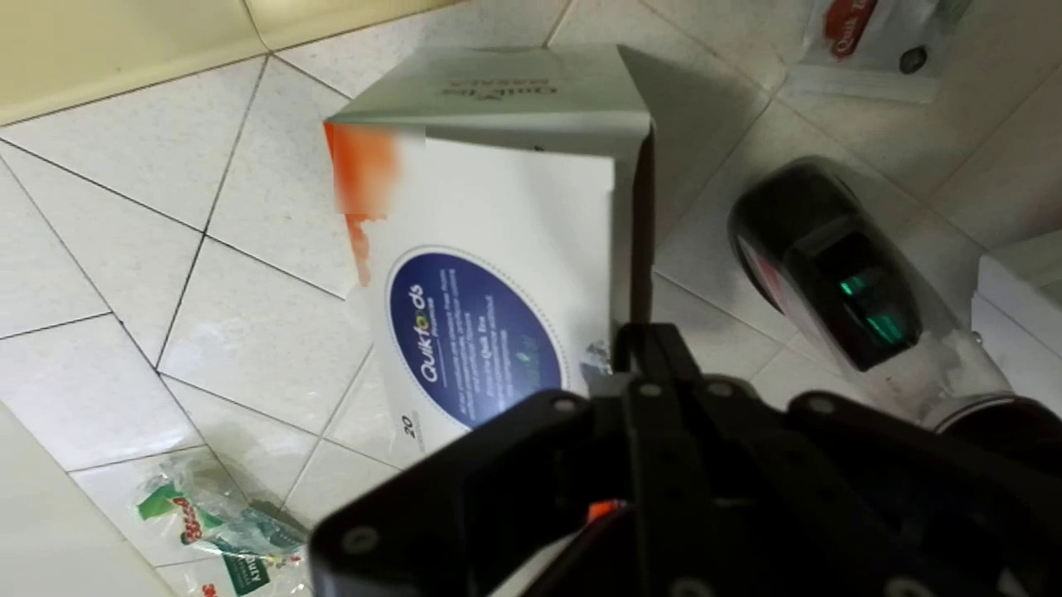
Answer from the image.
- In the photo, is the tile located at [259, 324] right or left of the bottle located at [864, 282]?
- Left.
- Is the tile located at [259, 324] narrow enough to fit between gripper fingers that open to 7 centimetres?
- Nope.
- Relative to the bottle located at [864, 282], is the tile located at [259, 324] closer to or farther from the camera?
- Farther.
